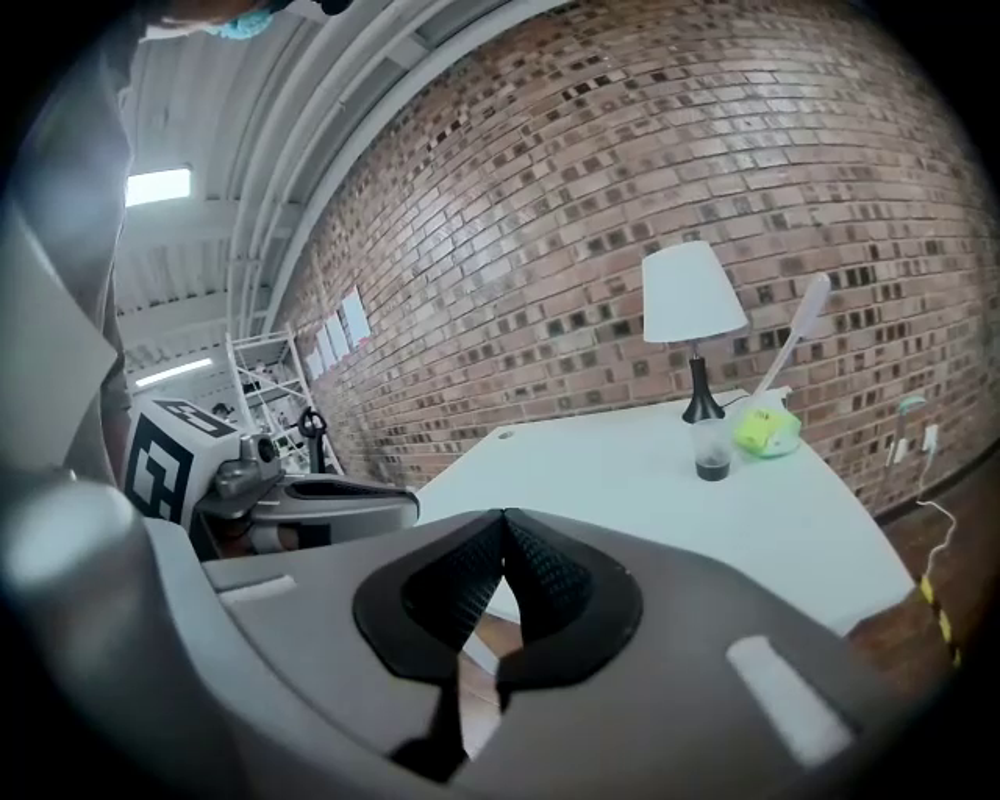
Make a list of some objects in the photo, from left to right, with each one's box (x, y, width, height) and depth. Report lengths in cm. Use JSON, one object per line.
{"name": "white paper sheet", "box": [305, 347, 18, 34], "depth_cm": 165.5}
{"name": "white paper sheet", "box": [317, 328, 21, 44], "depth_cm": 148.4}
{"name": "white paper sheet", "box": [325, 312, 25, 47], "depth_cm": 133.3}
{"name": "white paper sheet", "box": [342, 286, 30, 61], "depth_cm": 117.6}
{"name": "table lamp", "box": [642, 241, 106, 182], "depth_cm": 32.9}
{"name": "clear plastic cup", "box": [692, 419, 41, 62], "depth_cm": 25.4}

